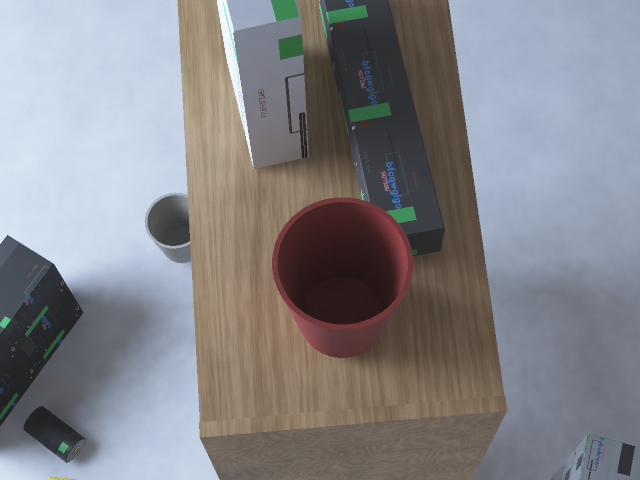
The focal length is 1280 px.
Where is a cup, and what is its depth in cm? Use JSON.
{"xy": [170, 226], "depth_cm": 149.3}
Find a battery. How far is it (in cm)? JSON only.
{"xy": [54, 434], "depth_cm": 138.6}
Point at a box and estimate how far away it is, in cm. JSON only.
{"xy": [267, 76], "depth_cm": 72.4}
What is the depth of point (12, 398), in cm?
141.1
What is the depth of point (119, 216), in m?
1.51
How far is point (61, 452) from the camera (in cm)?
138.3
